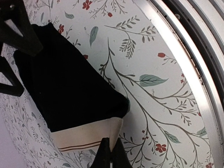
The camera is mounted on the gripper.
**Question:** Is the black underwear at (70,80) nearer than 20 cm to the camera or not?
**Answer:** yes

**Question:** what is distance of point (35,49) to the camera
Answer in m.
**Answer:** 0.099 m

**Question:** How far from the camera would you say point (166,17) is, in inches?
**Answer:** 4.7 in

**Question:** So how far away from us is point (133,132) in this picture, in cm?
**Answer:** 15.0 cm

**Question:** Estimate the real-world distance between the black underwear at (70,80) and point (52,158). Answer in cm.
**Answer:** 24.4 cm

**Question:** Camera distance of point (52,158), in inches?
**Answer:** 9.7 in

